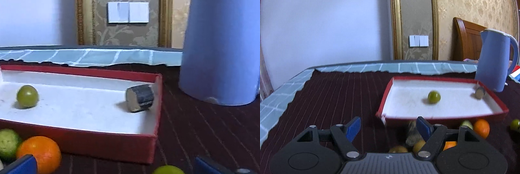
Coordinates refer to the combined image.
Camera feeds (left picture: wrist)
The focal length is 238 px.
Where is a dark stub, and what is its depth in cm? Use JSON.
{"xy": [139, 98], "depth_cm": 31.4}
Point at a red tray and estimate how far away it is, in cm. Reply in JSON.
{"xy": [71, 138], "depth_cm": 23.0}
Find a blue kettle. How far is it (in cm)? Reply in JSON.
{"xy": [227, 33], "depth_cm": 32.2}
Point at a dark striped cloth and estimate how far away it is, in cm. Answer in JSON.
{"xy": [234, 132], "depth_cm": 27.4}
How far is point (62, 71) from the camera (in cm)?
41.5
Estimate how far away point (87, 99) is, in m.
0.368
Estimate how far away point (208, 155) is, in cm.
23.6
